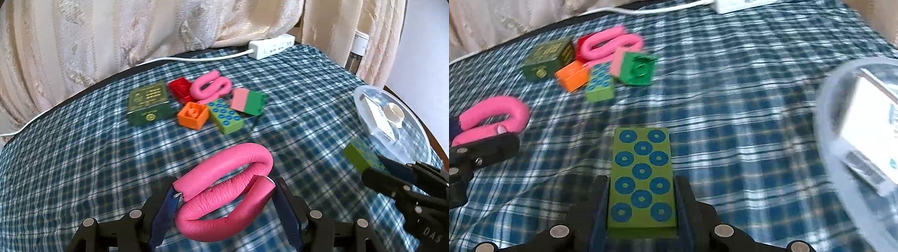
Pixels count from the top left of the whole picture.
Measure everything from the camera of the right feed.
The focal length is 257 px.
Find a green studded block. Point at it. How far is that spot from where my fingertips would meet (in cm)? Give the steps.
Where the fingertips would meet: pixel (646, 186), depth ≈ 12.9 cm
Green studded block: pixel (643, 182), depth ≈ 11.7 cm
Ahead = object depth - fingertip depth = 11.7 - 12.9 = -1.2 cm
Right of the fingertips ≈ -0.2 cm
Down from the fingertips ≈ -0.6 cm
Distance = √(ahead² + right² + down²) = √((-1.2)² + (-0.2)² + (-0.6)²) = 1.4 cm
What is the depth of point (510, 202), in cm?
18.6
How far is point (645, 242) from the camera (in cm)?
15.1
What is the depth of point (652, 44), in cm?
35.1
